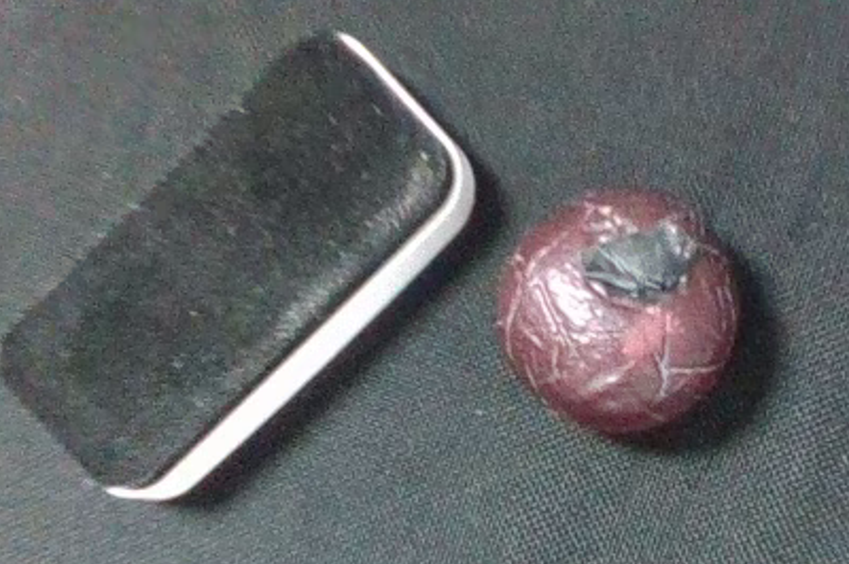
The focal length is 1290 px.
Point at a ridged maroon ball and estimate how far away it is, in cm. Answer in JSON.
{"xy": [618, 302], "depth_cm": 28.5}
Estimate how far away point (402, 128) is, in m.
0.31
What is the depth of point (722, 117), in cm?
33.4
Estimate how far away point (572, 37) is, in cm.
33.7
